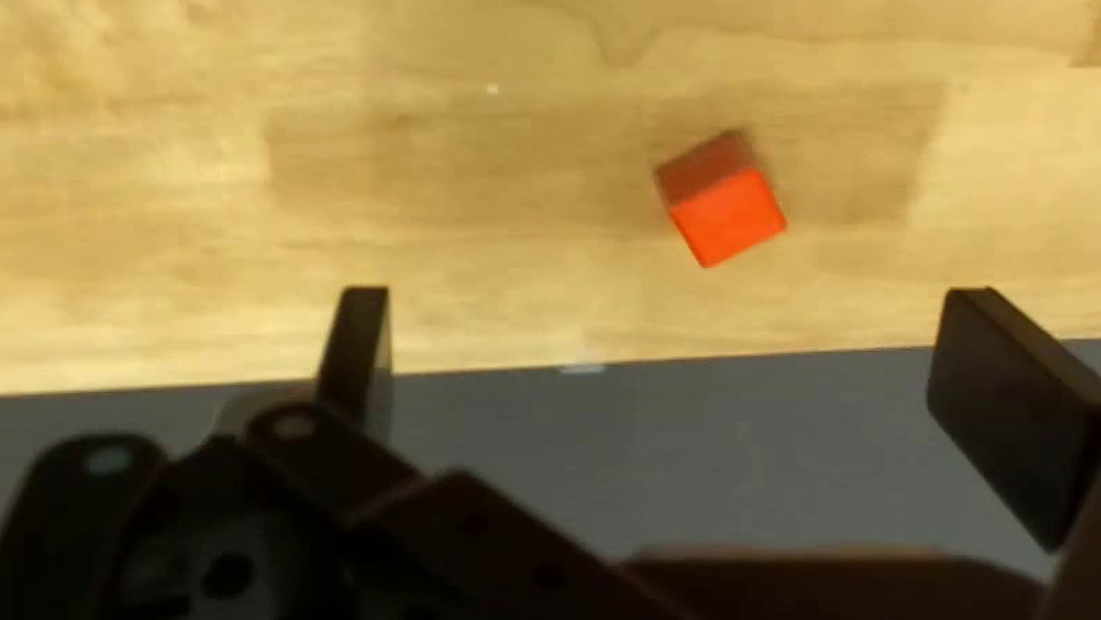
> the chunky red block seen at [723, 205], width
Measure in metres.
~0.038 m
